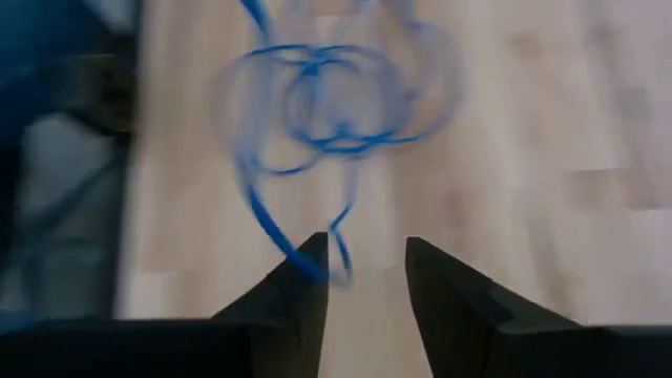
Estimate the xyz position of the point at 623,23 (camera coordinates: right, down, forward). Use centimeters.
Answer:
(22.9, -13.4, 27.1)

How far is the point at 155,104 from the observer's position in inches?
10.79

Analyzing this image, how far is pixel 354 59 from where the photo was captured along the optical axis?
0.901 ft

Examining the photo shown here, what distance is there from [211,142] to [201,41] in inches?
3.65

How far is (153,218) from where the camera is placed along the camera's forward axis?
25.1 cm

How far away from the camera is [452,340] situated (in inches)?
2.81

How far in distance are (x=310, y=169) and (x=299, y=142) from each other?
2.7 cm

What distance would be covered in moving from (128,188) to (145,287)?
0.250 feet

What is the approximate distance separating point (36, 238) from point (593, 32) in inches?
18.17

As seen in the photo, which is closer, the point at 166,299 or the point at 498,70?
the point at 166,299

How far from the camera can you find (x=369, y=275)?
0.732 ft

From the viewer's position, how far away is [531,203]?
0.22 m

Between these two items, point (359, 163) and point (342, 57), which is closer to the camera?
point (359, 163)

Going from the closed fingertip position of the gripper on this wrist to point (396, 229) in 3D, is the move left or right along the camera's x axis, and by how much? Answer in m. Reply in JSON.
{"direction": "right", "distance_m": 0.029}

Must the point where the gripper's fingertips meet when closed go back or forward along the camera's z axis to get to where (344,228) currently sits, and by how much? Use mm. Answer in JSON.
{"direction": "forward", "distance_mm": 122}

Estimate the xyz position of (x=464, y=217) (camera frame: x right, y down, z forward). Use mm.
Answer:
(85, 18, 227)

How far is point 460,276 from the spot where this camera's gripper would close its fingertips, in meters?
0.04

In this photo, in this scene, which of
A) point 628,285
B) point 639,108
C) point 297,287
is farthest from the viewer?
point 639,108

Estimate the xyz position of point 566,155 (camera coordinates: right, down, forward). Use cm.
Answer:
(15.5, -2.4, 22.9)

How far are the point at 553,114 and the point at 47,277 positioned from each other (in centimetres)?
39.1

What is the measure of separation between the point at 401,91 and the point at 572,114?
0.415 feet

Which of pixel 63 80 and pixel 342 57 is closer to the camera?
pixel 63 80

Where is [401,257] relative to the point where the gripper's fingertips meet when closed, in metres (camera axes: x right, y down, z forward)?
(0.032, 0.026, 0.117)

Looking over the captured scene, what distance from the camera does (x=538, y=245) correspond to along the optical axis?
21.8 cm

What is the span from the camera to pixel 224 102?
0.891 ft

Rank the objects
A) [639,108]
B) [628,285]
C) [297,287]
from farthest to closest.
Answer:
[639,108] → [628,285] → [297,287]

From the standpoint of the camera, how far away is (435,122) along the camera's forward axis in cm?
25.4
